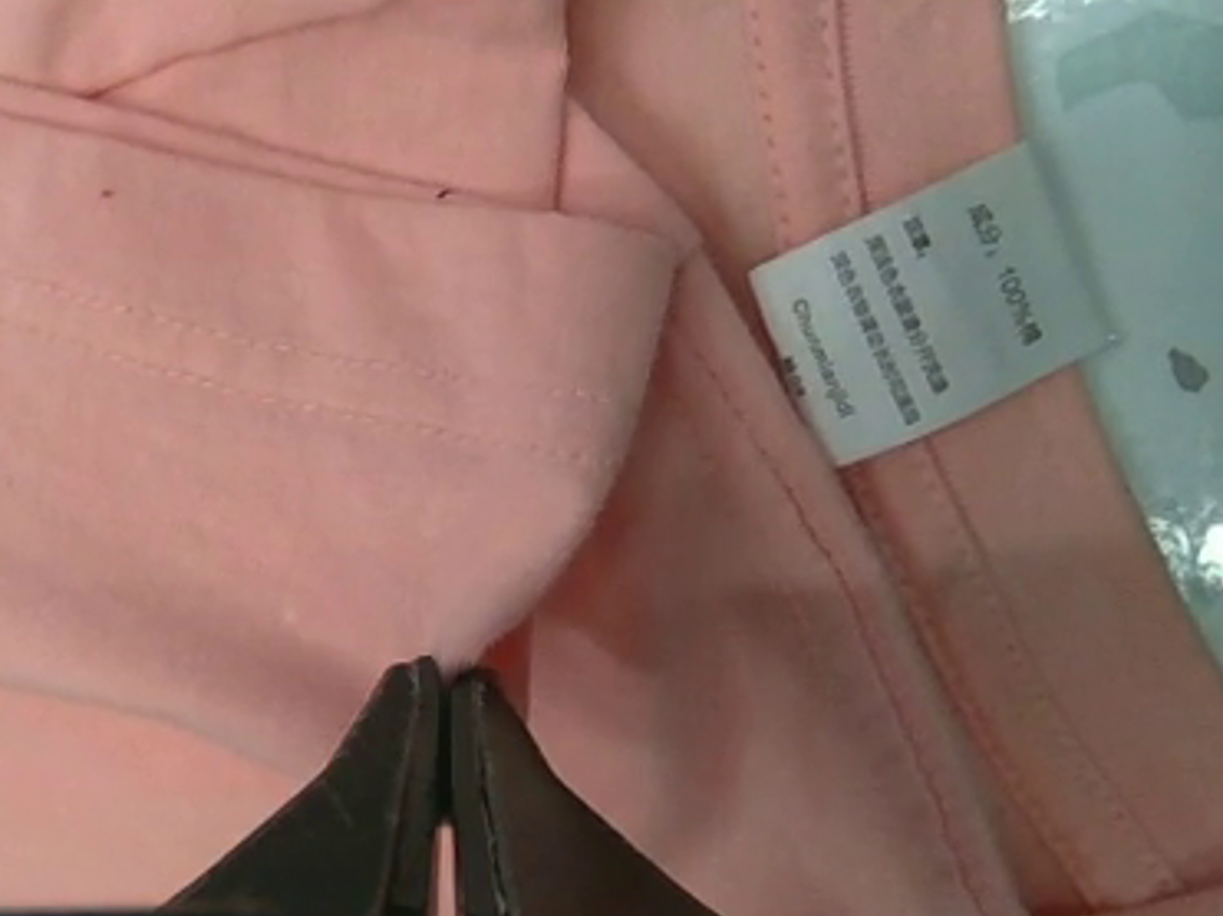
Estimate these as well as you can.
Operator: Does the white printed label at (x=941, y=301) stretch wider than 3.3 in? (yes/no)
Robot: No.
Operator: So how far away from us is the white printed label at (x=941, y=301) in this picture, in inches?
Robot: I'd say 5.9 in.
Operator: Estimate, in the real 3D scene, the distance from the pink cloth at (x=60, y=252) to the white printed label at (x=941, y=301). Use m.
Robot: I'd say 0.112 m.
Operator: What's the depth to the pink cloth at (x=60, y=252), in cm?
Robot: 17.2 cm from the camera.
